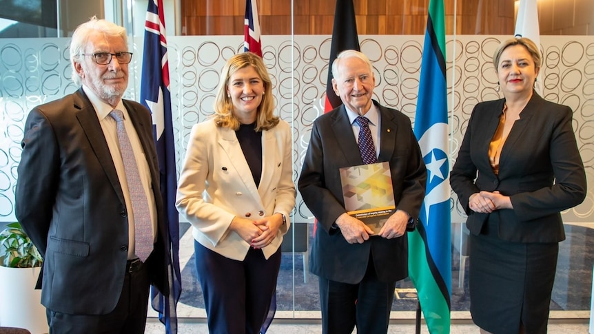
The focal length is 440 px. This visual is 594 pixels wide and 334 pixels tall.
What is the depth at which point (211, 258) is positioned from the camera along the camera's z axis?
6.44 feet

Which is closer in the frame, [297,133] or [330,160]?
[330,160]

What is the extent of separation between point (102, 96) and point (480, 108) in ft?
5.91

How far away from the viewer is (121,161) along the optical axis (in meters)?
1.67

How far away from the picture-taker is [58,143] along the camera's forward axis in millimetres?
1495

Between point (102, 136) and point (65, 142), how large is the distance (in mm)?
128

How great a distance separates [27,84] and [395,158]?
2642 millimetres

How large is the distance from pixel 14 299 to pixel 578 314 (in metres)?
3.93

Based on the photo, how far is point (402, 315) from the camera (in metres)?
3.27

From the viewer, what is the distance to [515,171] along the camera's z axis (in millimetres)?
2029

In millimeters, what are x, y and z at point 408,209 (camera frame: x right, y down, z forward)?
(505, 190, 1969)

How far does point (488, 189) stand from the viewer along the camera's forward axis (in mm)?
2139

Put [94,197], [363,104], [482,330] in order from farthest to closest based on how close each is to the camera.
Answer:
[482,330] → [363,104] → [94,197]

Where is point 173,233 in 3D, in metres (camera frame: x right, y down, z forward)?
(-0.78, 0.42, 2.75)

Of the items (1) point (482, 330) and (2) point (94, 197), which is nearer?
(2) point (94, 197)

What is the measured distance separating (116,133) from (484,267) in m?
1.87

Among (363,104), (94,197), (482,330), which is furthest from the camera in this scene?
(482,330)

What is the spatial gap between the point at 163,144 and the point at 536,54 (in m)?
2.10

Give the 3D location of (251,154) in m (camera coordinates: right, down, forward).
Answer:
(-0.21, -0.06, 2.00)

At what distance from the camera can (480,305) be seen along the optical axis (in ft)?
7.45

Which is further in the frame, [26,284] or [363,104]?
[26,284]

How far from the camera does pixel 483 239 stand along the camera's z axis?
2.22 m

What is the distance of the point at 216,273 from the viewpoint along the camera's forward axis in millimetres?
1951
